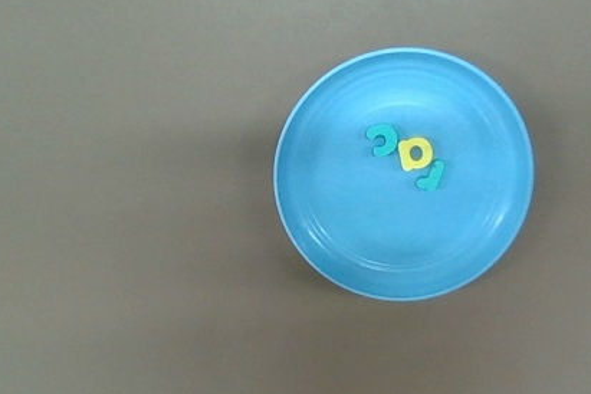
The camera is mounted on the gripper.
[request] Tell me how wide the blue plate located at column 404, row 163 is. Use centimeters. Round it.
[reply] 20 cm
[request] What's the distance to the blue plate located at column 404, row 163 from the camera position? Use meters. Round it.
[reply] 0.43 m
